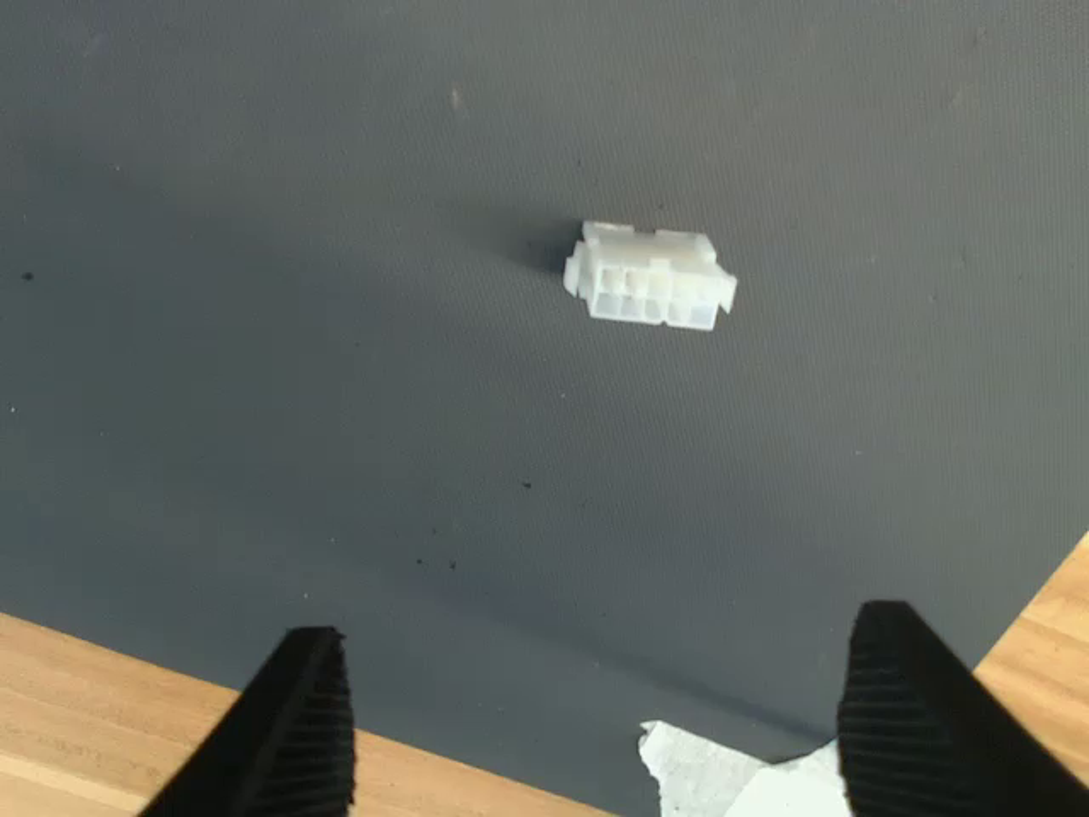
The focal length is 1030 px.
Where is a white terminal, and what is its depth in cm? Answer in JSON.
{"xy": [659, 276], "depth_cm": 18.2}
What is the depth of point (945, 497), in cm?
23.1
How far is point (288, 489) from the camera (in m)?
0.224
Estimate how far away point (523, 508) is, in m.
0.229
